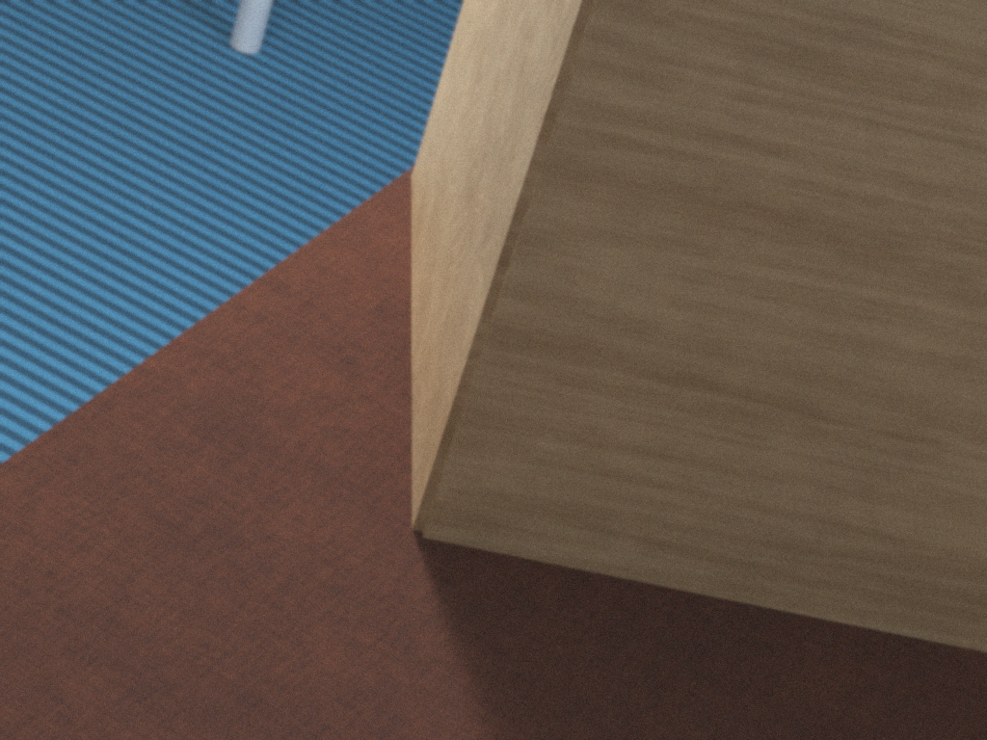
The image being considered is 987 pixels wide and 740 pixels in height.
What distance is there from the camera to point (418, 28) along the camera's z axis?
3.136m

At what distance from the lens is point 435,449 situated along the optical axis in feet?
3.938

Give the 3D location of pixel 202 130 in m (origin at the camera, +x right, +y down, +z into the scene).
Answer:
(-0.254, -0.209, 2.871)

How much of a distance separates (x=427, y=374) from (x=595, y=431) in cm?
9.6

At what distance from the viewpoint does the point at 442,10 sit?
10.436 feet

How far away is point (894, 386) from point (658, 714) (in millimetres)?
145

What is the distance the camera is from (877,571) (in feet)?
4.021

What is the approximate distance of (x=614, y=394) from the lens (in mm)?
1178

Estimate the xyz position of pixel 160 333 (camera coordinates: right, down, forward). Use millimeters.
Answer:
(-263, -29, 2595)

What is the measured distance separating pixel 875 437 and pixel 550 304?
0.433ft

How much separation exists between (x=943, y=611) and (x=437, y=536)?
0.194 metres

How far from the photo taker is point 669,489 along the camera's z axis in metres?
1.202

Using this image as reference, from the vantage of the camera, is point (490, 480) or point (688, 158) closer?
point (688, 158)

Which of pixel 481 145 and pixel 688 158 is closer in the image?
pixel 688 158

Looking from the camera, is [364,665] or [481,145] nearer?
[364,665]

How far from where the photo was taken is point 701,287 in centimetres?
115.4

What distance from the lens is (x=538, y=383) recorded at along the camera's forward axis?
117.5 cm

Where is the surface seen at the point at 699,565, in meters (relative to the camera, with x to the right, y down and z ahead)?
(0.076, 0.072, 1.222)

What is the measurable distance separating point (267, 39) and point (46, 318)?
0.556 meters

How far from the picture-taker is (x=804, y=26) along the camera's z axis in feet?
3.598

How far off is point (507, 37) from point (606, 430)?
6.28 inches
